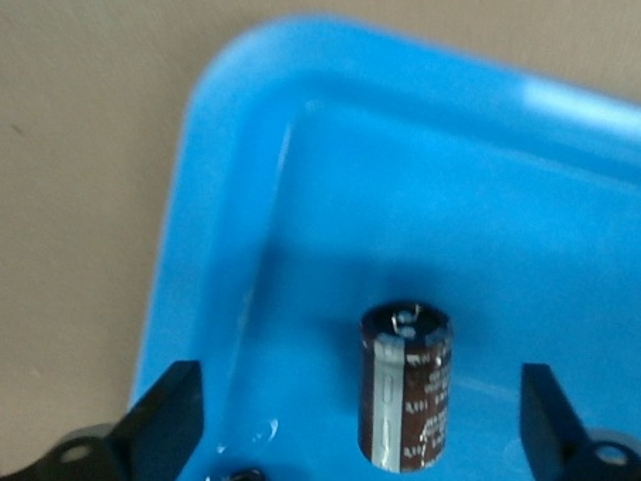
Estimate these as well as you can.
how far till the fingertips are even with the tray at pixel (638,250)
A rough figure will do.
1 inch
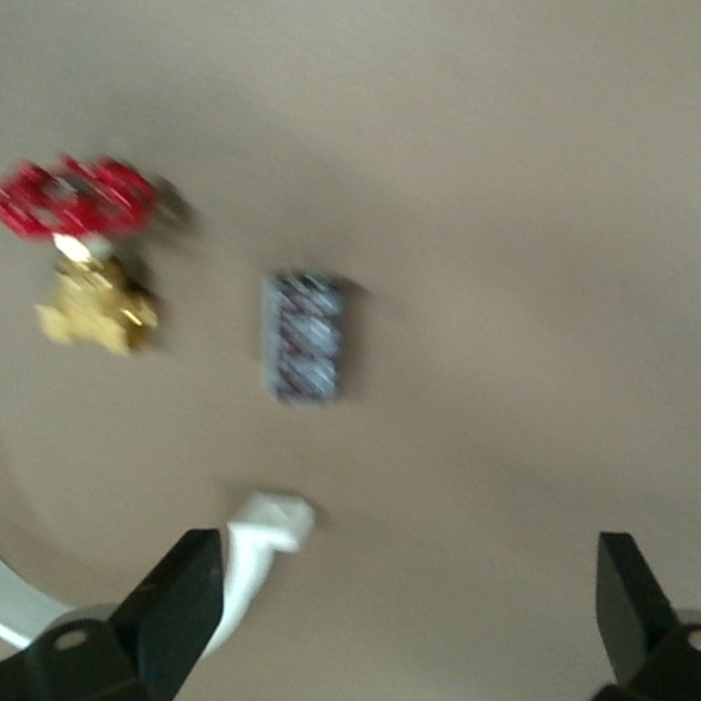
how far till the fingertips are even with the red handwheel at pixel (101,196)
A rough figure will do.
3 inches
